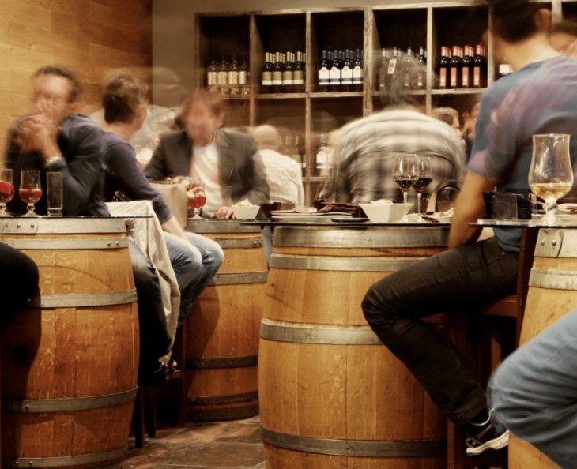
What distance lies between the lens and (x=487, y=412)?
2560mm

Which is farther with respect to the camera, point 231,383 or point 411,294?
point 231,383

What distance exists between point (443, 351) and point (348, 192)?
192 centimetres

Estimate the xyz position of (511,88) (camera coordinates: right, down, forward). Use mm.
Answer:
(585, -384, 2549)

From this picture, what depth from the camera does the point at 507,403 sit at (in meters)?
1.45

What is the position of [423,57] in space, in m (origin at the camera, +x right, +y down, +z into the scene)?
(1.05, -1.38, 7.53)

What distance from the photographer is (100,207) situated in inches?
149

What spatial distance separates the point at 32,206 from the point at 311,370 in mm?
1319

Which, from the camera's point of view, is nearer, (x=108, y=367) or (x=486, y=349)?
(x=486, y=349)

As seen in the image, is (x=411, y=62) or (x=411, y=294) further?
(x=411, y=62)

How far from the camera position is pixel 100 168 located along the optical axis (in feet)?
12.3

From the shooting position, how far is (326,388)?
2.71 metres

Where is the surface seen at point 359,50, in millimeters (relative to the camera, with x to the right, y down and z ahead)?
(558, -1448, 7643)

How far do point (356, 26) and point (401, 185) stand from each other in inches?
192

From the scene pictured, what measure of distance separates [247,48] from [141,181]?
4015 mm

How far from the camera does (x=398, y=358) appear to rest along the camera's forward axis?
264cm

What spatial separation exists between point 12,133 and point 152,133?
361 cm

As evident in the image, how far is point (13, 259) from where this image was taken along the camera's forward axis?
306cm

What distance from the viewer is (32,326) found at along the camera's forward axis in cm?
319

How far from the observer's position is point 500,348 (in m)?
2.66

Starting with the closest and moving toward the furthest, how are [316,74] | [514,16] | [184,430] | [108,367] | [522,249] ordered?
[522,249]
[514,16]
[108,367]
[184,430]
[316,74]

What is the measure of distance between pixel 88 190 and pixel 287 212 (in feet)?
3.22

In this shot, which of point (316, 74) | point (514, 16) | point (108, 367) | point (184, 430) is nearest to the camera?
point (514, 16)
